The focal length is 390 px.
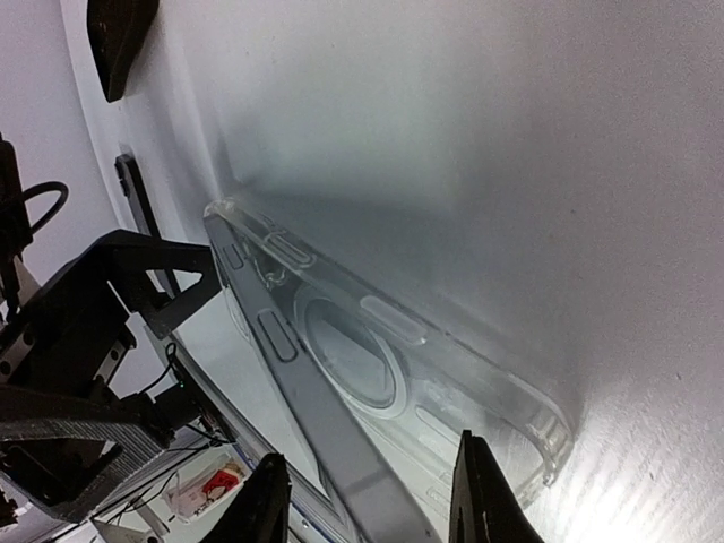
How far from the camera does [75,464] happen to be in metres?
0.110

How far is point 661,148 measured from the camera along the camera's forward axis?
1.58 inches

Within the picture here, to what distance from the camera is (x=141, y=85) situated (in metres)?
0.190

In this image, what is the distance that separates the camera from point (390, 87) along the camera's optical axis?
71 mm

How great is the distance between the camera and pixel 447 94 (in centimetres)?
6.3

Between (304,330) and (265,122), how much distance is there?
76 mm

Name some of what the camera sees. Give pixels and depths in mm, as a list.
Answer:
- case (390,362): 114 mm
- phone (328,436): 83 mm

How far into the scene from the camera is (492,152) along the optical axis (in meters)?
0.062

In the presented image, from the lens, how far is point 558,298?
0.064 m

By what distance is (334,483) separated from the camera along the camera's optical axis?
77 mm

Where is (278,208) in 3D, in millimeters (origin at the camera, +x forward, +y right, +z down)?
(127, -25, -21)

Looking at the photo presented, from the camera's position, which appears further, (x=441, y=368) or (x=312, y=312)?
(x=312, y=312)

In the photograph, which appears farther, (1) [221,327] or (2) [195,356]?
(2) [195,356]

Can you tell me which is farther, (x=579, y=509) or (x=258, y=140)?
(x=258, y=140)

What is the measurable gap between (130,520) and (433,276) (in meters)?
1.002

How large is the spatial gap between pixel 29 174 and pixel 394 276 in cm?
66.1

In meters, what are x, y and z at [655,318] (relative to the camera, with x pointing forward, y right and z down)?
(0.050, 0.050, 0.008)
